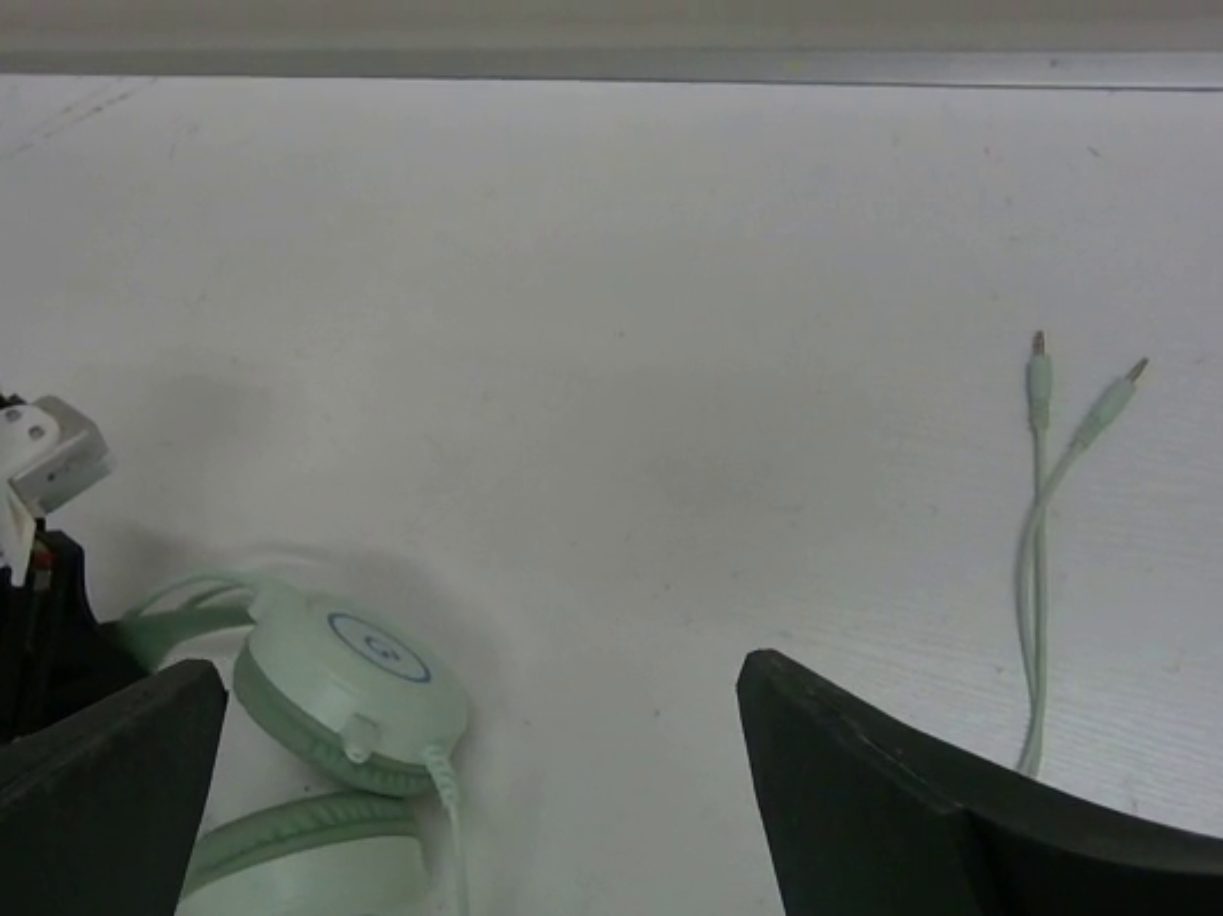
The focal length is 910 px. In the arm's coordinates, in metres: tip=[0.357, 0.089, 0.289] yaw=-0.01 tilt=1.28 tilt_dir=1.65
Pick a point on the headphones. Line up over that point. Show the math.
Headphones: at (330, 681)
Spot straight below the gripper: (692, 830)
Error right in the image ~ -0.129 m
Error up in the image ~ 0.055 m
Image right, in the arm's axes = (cos(yaw), sin(yaw)) = (cos(-0.01), sin(-0.01)) = (1.000, -0.010)
Image up, in the arm's axes = (-sin(yaw), cos(yaw)) = (0.010, 1.000)
Move = error right * image right + error up * image up = -0.129 * (1.000, -0.010) + 0.055 * (0.010, 1.000) = (-0.128, 0.056) m
Target = tip + move = (0.357, 0.089) + (-0.128, 0.056) = (0.229, 0.145) m
Length of the move = sqrt((-0.128)**2 + 0.056**2) = 0.140 m
Lined up to begin with (within 0.02 m)? 0.140 >= 0.02, so no
